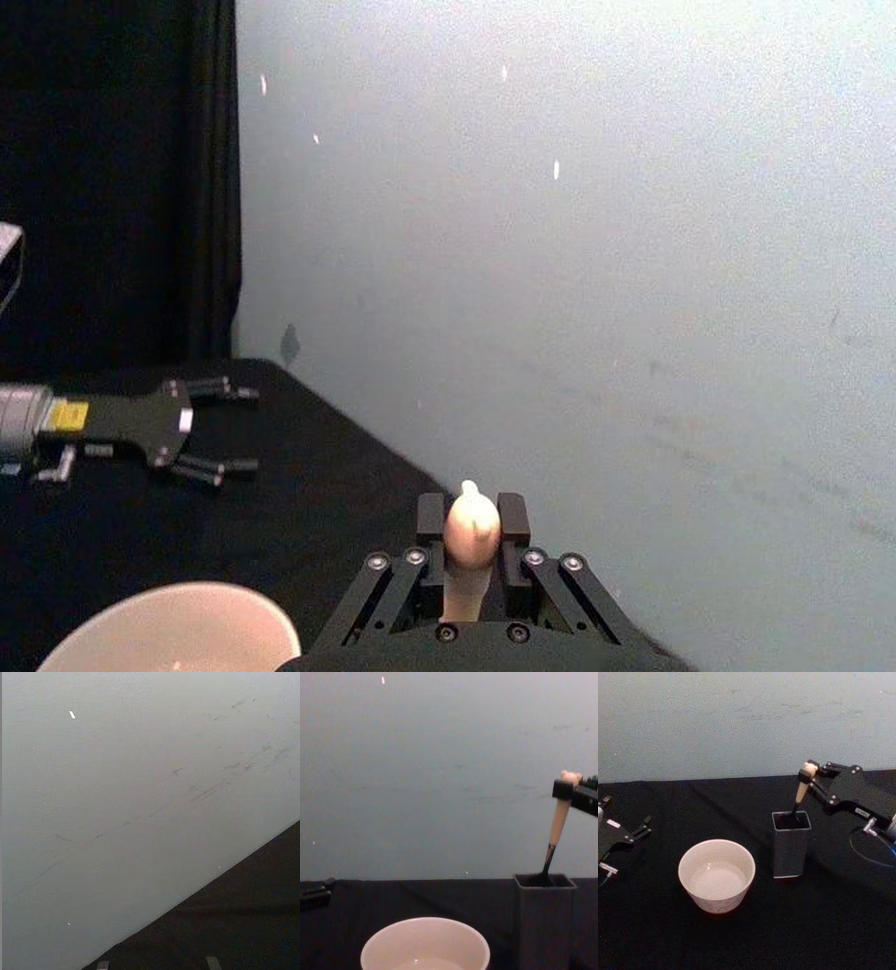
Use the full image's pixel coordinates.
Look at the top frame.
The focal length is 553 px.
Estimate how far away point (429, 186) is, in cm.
61.2
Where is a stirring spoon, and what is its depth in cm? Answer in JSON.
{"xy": [471, 533], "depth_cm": 14.6}
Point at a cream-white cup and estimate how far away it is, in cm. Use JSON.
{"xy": [168, 626], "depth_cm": 33.8}
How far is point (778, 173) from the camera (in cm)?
35.6
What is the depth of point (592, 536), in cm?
49.1
